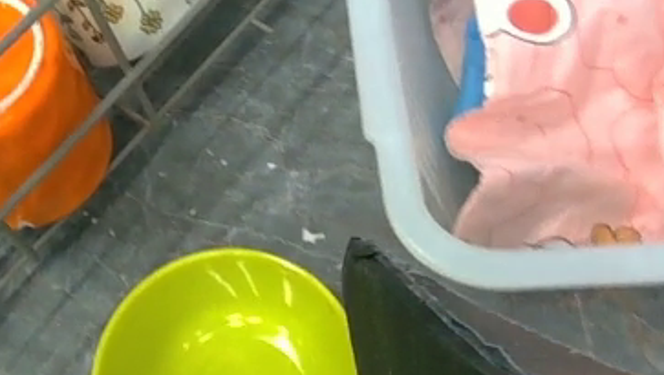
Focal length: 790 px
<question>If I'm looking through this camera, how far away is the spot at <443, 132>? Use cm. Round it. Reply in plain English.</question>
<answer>The z-distance from the camera to the spot at <443, 132> is 37 centimetres.</answer>
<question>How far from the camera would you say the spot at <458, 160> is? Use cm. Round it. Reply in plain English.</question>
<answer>The z-distance from the camera to the spot at <458, 160> is 37 centimetres.</answer>
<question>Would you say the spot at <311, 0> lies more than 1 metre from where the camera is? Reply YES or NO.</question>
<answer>NO</answer>
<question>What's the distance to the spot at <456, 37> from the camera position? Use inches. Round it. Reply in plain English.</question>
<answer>The spot at <456, 37> sits 17 inches from the camera.</answer>
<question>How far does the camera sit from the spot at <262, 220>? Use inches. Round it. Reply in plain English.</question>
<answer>The spot at <262, 220> is at a depth of 16 inches.</answer>
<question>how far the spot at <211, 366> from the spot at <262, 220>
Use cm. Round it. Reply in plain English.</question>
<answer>The distance separating the spot at <211, 366> and the spot at <262, 220> is roughly 8 centimetres.</answer>
